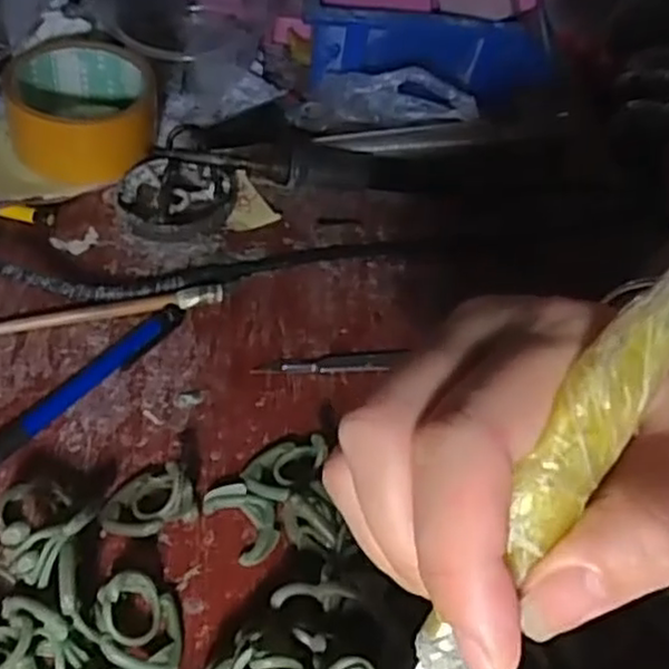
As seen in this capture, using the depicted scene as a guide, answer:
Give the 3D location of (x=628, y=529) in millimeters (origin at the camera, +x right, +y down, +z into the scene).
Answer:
(59, 39, 159)

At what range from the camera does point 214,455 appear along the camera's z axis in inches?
13.05

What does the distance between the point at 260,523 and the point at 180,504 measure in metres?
0.034

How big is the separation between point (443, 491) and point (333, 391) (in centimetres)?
21.2

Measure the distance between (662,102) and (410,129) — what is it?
170.8 centimetres

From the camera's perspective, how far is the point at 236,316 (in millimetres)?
390

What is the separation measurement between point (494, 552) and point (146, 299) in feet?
0.892

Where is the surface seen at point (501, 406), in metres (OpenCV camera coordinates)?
(0.034, 0.015, 0.157)

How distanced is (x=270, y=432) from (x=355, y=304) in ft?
0.303

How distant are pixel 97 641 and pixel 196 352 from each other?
147 millimetres

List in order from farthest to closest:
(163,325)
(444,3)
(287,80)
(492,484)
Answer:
(287,80) → (444,3) → (163,325) → (492,484)

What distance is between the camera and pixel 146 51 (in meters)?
0.442

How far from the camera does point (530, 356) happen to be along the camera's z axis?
0.165 m

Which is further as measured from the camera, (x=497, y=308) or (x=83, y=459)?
(x=83, y=459)

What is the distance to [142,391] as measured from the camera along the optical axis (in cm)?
35.0

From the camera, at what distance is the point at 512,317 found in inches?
7.17

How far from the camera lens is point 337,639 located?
0.254 m

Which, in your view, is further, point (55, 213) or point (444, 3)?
point (444, 3)

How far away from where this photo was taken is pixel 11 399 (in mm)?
340

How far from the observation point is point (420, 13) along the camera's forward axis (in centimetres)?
46.8

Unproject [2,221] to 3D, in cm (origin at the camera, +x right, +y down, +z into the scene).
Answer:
(-18.6, -6.3, 41.4)

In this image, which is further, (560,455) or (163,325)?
(163,325)

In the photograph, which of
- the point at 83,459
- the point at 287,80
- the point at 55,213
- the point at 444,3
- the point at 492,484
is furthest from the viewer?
the point at 287,80
